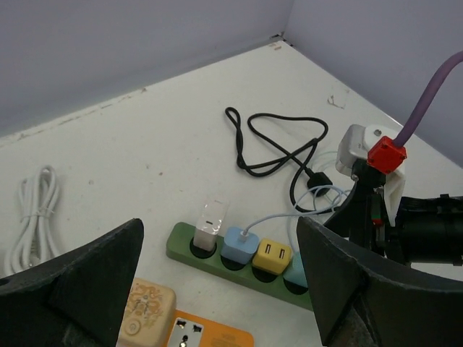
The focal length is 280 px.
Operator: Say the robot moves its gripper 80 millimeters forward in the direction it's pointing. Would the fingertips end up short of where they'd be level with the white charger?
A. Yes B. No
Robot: A
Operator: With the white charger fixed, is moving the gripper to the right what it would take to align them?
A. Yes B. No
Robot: B
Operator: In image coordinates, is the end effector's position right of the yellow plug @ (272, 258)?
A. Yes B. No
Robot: B
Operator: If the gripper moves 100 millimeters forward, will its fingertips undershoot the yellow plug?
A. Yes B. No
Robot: B
